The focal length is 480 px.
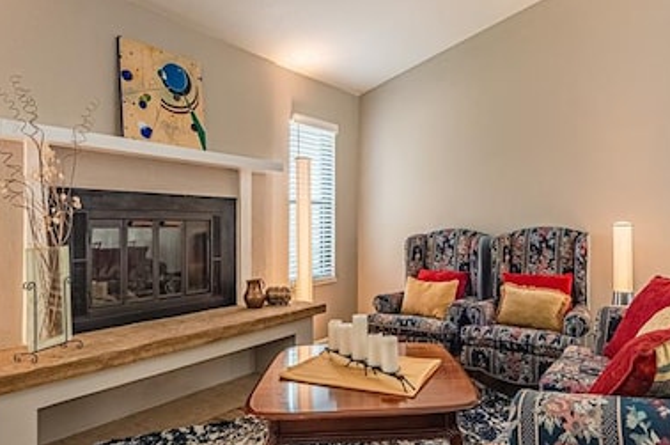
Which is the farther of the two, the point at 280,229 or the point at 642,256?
the point at 280,229

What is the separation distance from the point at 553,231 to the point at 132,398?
327cm

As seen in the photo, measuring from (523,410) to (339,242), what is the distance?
12.5ft

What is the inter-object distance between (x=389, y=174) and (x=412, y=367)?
9.60 ft

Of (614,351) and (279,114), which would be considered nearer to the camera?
(614,351)

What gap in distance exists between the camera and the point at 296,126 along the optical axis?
4469 millimetres

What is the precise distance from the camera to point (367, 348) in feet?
7.39

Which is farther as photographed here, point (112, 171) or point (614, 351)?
point (112, 171)

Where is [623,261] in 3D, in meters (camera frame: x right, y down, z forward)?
(2.09, 0.28, 3.25)

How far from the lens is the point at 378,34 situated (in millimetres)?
3984

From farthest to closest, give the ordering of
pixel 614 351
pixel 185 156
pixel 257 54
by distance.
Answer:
pixel 257 54
pixel 185 156
pixel 614 351

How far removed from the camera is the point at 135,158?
3.19 metres

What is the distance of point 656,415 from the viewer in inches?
39.9

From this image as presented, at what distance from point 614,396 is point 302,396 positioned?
50.4 inches

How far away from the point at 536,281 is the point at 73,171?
315cm

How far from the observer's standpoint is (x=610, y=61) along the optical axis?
141 inches

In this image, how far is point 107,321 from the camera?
302cm

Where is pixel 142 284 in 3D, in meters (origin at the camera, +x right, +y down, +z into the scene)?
(-1.24, 0.42, 3.24)

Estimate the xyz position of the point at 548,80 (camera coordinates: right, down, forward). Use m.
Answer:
(1.81, -1.19, 3.92)

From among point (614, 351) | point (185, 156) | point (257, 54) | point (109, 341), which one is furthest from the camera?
point (257, 54)

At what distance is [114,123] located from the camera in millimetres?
3113

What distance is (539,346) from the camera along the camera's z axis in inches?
116

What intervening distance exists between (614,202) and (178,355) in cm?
331
